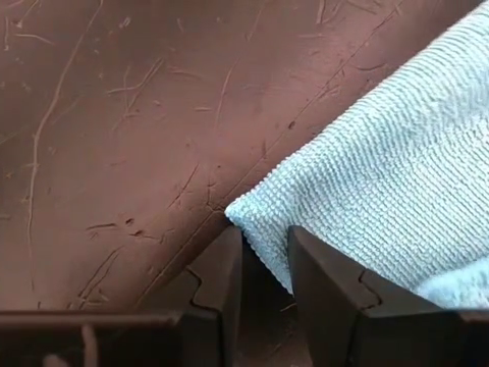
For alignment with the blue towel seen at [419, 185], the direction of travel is right.
